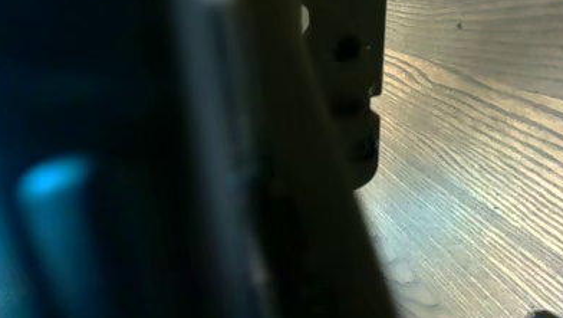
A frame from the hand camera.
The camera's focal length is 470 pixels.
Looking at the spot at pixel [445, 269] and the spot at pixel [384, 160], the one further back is the spot at pixel [384, 160].
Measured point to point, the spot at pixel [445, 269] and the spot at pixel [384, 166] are 4 inches apart.
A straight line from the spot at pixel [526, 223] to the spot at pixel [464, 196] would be 2 inches long.
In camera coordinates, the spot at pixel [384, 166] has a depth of 15 inches.
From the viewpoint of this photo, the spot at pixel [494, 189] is 10 inches away.
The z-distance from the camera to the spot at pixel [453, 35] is 12 inches.
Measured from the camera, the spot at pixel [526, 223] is 9 inches away.
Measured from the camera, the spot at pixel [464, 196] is 11 inches away.
